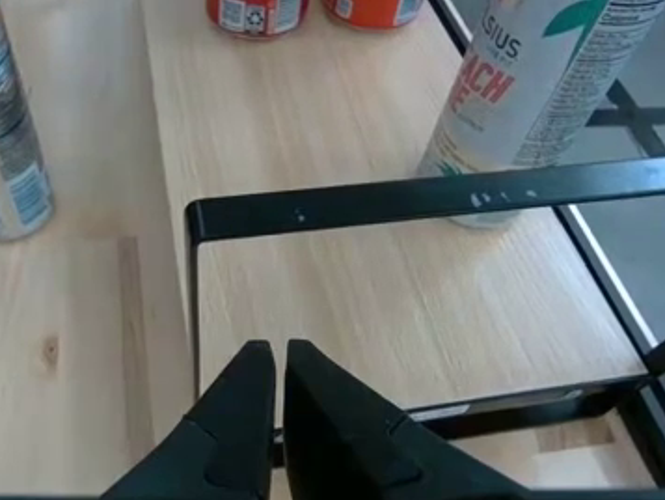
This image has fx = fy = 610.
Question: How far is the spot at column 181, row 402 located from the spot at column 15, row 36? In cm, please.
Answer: Close to 31.3 centimetres.

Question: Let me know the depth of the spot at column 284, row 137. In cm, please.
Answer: The camera is 33.4 centimetres from the spot at column 284, row 137.

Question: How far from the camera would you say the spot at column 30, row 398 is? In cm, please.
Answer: About 26.7 centimetres from the camera.

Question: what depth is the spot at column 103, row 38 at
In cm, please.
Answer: Roughly 42.9 centimetres.

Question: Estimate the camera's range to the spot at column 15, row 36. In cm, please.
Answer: It's 41.7 centimetres away.

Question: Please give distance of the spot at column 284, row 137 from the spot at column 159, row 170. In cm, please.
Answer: About 8.6 centimetres apart.

